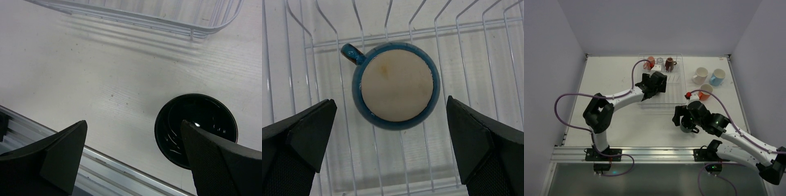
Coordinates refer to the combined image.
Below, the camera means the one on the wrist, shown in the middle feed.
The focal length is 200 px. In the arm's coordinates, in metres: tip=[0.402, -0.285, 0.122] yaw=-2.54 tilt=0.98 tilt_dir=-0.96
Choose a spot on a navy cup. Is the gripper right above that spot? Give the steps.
Navy cup: at (395, 88)
Where the gripper would land: (389, 113)
Gap right in the picture ≈ 0.005 m
Gap up in the picture ≈ 0.021 m
Picture right, in the arm's axes = (cos(yaw), sin(yaw)) = (cos(-2.54), sin(-2.54)) = (-0.824, -0.566)
Picture up, in the arm's axes = (-sin(yaw), cos(yaw)) = (0.566, -0.824)
Move = gap right * picture right + gap up * picture up = 0.005 * (-0.824, -0.566) + 0.021 * (0.566, -0.824) = (0.008, -0.020) m
New position = tip + move = (0.402, -0.285) + (0.008, -0.020) = (0.410, -0.305) m
Distance to move = sqrt(0.008^2 + (-0.020)^2) = 0.022 m
Lined up (within 0.02 m)? 0.022 >= 0.02, so no
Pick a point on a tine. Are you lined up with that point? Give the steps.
Tine: at (388, 10)
Where the gripper would land: (389, 113)
Gap right in the picture ≈ -0.007 m
Gap up in the picture ≈ 0.135 m
Picture right, in the arm's axes = (cos(yaw), sin(yaw)) = (cos(-2.54), sin(-2.54)) = (-0.824, -0.566)
Picture up, in the arm's axes = (-sin(yaw), cos(yaw)) = (0.566, -0.824)
Move = gap right * picture right + gap up * picture up = -0.007 * (-0.824, -0.566) + 0.135 * (0.566, -0.824) = (0.082, -0.107) m
New position = tip + move = (0.402, -0.285) + (0.082, -0.107) = (0.484, -0.392) m
Distance to move = sqrt(0.082^2 + (-0.107)^2) = 0.135 m
Lined up (within 0.02 m)? 0.135 >= 0.02, so no
